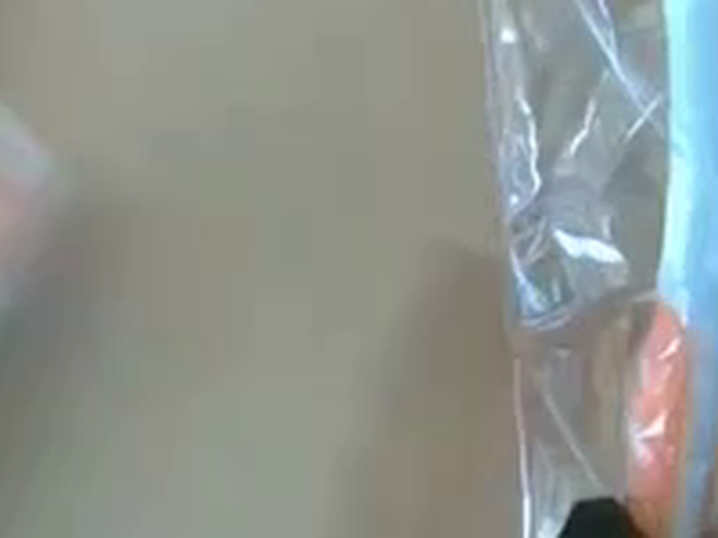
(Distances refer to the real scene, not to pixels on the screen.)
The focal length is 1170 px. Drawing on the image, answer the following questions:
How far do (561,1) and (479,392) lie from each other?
0.161 ft

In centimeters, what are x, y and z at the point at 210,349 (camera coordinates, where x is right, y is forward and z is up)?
(-1.8, 15.0, -1.0)

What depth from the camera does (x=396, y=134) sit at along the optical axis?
0.465 ft

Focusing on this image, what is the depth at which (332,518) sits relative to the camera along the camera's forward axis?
15.4 centimetres

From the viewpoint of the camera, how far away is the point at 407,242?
144 millimetres

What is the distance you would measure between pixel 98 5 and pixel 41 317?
0.127 ft

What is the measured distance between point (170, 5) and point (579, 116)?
4.9 cm

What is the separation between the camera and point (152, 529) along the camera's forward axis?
157 mm

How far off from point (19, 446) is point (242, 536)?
3.0 cm

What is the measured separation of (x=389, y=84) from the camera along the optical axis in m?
0.141

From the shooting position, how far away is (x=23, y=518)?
15.9 centimetres

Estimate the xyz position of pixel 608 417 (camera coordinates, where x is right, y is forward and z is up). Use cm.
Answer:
(3.2, 14.6, -1.9)

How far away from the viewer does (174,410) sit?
15.3cm

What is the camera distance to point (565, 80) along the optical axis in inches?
5.41
